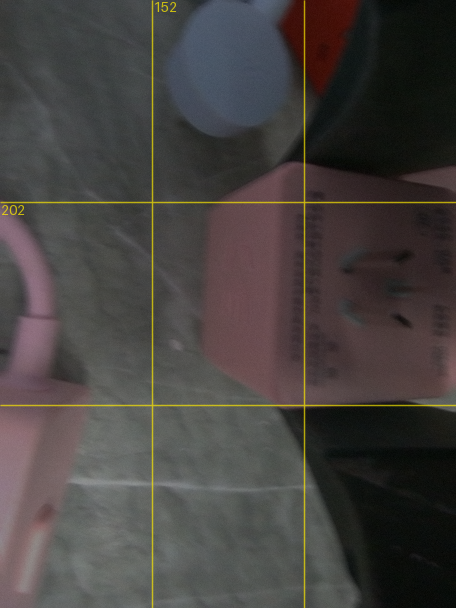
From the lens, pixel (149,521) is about 5.9 inches away.
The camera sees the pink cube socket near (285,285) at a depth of 3.9 inches.
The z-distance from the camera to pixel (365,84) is 2.5 inches.
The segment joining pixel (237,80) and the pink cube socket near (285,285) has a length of 2.5 inches.
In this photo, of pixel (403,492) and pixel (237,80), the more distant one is pixel (237,80).
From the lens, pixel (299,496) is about 6.9 inches away.
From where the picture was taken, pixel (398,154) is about 3.9 inches away.
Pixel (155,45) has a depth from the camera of 5.5 inches.
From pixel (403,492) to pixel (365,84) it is 2.8 inches.
